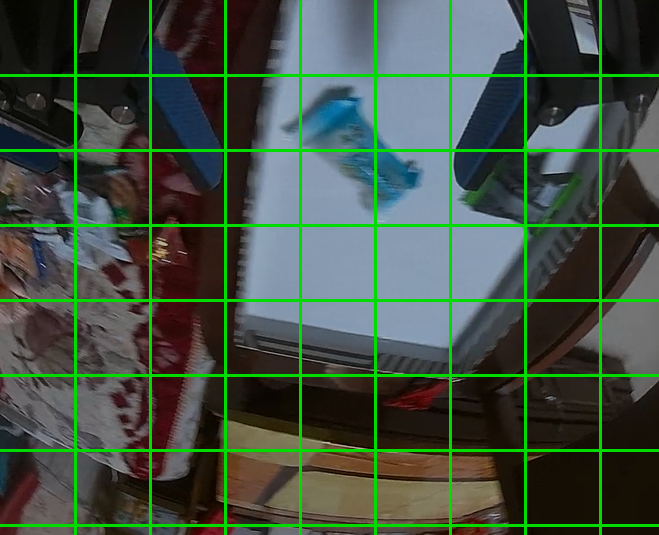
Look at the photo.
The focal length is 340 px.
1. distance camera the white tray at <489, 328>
Approximately 0.285 m.
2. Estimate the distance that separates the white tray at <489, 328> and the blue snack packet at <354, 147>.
Approximately 0.208 m.
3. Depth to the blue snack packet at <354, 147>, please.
Approximately 0.182 m.
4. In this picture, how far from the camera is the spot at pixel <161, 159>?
Approximately 0.226 m.
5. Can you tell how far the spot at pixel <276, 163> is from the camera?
Approximately 0.217 m.
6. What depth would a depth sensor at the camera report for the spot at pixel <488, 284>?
Approximately 0.274 m.
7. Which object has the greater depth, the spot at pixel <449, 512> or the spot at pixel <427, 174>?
The spot at pixel <449, 512>.
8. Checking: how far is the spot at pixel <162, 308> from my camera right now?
Approximately 0.346 m.
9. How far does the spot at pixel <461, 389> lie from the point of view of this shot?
Approximately 0.399 m.
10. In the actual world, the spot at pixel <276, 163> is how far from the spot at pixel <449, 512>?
Approximately 1.271 m.
